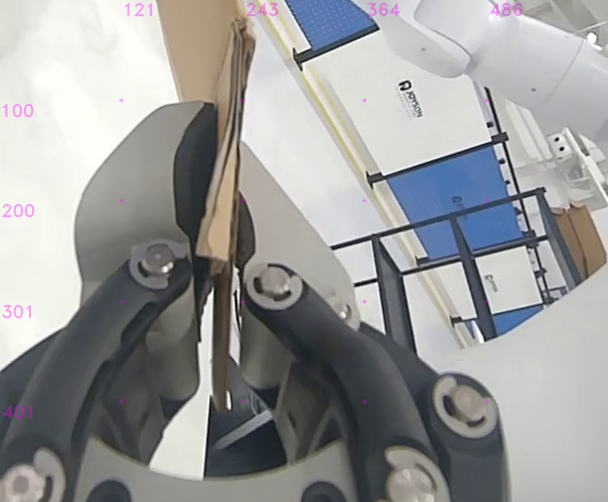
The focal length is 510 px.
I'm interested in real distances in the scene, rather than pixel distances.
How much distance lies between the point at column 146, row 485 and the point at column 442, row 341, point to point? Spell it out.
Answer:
Four hundred sixty-five centimetres.
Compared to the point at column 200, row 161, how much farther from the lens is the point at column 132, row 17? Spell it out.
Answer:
Forty-one centimetres.
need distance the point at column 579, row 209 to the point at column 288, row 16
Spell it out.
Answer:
Two hundred sixteen centimetres.
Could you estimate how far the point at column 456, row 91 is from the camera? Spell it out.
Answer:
Three hundred seventy centimetres.
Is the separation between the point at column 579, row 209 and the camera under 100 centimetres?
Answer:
No.
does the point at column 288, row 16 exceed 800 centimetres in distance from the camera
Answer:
No.
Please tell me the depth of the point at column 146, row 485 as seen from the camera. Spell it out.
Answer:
Six centimetres.
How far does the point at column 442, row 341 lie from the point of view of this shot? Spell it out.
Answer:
Four hundred fifty-three centimetres.
